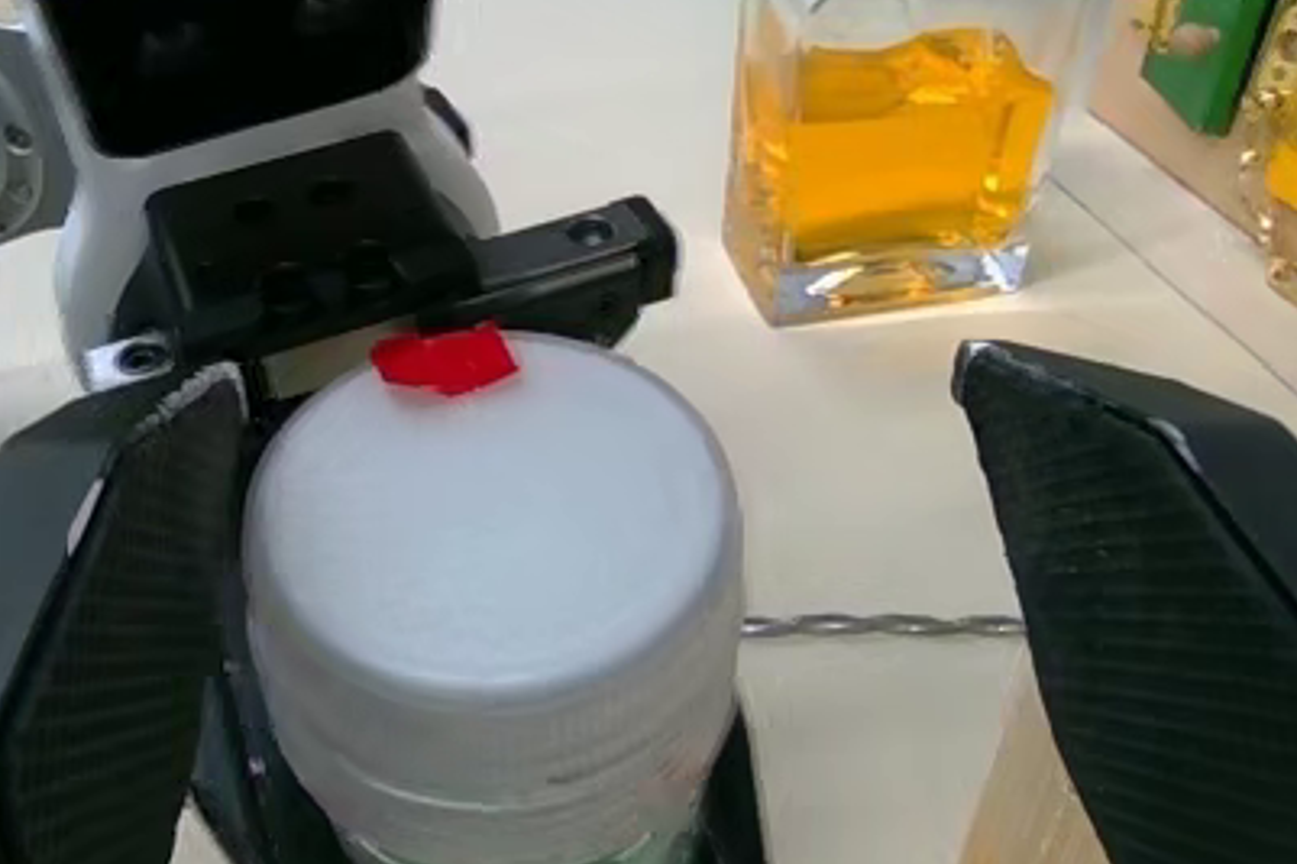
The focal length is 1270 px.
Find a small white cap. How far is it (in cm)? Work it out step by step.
Location: (493, 574)
Edge pixels: (252, 619), (740, 598)
Span in the image = √((740 − 252)² + (619 − 598)²) = 488 px
Real span ≈ 3.8 cm
Depth = focal length × real span / span in the image = 1270 × 3.8 / 488 = 9.9 cm
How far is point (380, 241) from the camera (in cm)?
14.9
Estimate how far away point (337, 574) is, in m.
0.098
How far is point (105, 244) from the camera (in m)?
0.160
